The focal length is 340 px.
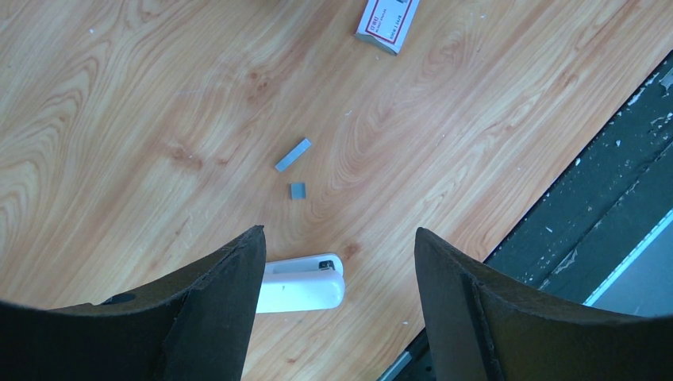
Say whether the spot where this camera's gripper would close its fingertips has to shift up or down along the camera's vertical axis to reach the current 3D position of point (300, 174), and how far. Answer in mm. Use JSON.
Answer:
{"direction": "up", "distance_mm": 35}

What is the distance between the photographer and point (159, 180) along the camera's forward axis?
0.295 meters

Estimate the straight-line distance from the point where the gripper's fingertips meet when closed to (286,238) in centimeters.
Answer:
17.7

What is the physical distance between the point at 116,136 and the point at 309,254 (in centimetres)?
19.4

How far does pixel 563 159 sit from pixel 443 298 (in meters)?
0.297

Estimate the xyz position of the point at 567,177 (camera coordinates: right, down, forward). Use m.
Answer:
(0.220, -0.016, 0.334)

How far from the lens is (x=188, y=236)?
30.8 centimetres

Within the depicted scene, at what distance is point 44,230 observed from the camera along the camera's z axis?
0.961 ft

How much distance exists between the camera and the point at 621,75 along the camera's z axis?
12.58 inches

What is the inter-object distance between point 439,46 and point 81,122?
30.7cm

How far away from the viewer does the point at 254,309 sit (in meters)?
0.129

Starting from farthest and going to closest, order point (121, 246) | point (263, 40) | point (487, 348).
point (121, 246), point (263, 40), point (487, 348)

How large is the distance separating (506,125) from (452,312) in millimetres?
269

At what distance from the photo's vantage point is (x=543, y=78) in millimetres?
313

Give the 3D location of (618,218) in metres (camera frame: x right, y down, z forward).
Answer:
(0.281, 0.025, 0.345)

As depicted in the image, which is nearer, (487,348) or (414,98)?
(487,348)

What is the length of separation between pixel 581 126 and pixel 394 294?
24.2 cm

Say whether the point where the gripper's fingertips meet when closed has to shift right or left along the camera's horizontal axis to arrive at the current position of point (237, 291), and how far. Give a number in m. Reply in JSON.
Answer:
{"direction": "left", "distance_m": 0.031}

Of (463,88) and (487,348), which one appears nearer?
(487,348)

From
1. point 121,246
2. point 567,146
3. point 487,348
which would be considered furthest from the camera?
point 567,146

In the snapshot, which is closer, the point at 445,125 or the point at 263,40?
the point at 263,40

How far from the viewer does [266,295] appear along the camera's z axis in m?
0.279

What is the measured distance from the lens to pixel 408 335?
353 millimetres

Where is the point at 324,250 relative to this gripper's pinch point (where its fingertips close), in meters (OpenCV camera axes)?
(-0.016, 0.036, 0.175)

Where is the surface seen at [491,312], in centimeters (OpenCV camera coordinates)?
(3.2, 2.6, 7.4)

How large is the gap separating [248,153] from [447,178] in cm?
18.3

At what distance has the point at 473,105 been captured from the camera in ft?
1.020
